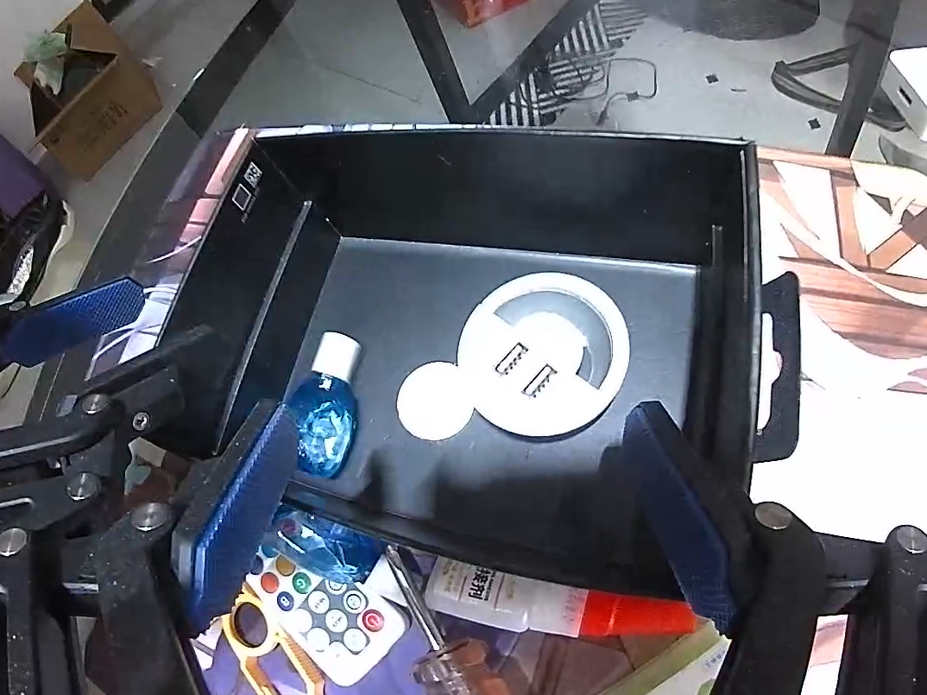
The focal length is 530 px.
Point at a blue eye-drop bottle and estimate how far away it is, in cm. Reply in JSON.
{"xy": [326, 421], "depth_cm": 18.8}
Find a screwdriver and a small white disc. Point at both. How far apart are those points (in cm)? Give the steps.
Screwdriver: pixel (458, 683), depth ~ 12.4 cm
Small white disc: pixel (437, 400), depth ~ 19.0 cm
Difference in the image plane ~ 7.7 cm
Depth difference = 19.0 - 12.4 = 6.6 cm
Total distance = sqrt(difference in the image plane**2 + depth difference**2) = sqrt(7.7**2 + 6.6**2) = 10.1 cm
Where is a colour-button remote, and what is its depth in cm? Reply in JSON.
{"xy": [324, 609], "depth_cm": 16.1}
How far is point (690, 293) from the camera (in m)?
0.185
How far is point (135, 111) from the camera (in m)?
1.221
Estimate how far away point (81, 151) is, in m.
1.152
